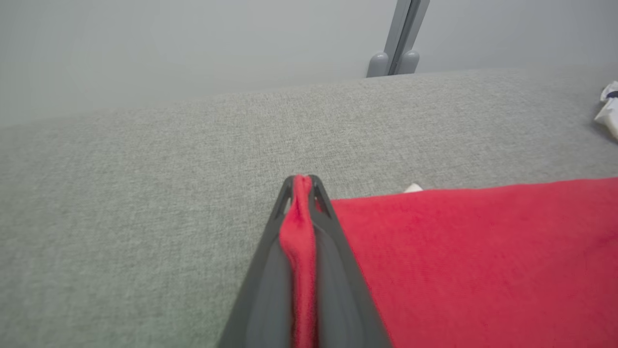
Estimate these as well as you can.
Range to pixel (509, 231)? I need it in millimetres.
116 millimetres
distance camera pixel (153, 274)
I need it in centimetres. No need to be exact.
10 centimetres
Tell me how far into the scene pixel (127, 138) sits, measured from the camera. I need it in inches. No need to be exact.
6 inches
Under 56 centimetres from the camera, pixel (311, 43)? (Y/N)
Y
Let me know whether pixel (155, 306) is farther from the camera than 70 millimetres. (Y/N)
Y
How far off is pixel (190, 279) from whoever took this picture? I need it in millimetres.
103 millimetres
